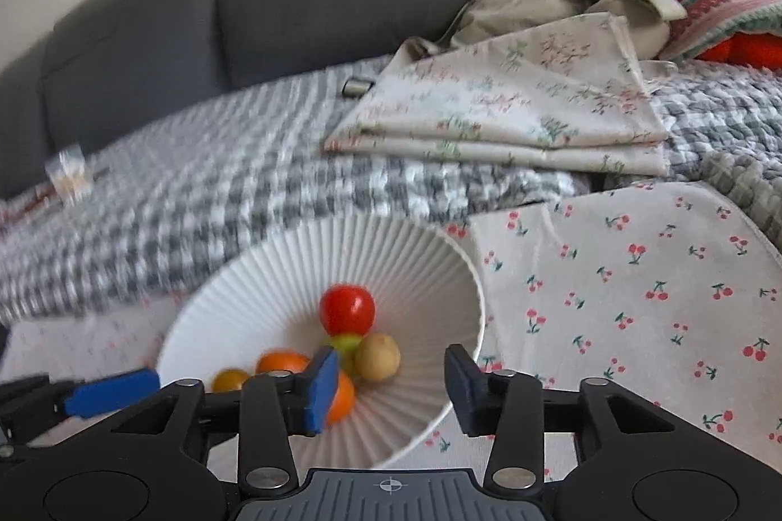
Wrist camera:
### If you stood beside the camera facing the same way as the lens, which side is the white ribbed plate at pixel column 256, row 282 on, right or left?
left

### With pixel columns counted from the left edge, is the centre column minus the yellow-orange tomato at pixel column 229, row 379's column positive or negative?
positive

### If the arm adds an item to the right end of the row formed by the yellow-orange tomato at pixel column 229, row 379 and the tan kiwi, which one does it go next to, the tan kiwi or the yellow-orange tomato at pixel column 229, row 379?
the tan kiwi

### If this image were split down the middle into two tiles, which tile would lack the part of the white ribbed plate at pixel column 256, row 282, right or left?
right

